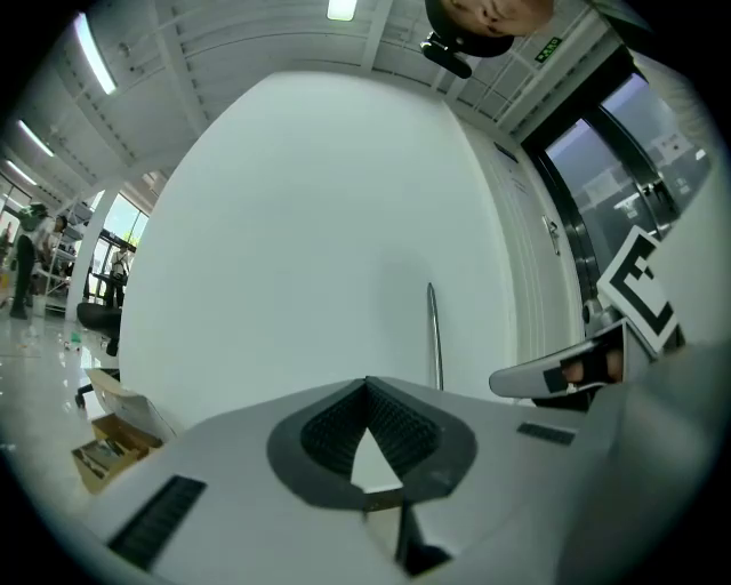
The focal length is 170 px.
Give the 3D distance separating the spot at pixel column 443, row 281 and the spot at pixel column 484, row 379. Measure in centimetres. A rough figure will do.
~38cm
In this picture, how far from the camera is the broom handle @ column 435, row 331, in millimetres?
Around 465mm.
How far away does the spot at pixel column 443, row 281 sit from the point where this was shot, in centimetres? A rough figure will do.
51cm from the camera.
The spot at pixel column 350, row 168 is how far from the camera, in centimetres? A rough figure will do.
It's 53cm away.
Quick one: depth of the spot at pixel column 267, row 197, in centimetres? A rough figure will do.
The spot at pixel column 267, row 197 sits about 44cm away.
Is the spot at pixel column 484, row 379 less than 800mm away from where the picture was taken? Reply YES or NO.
YES
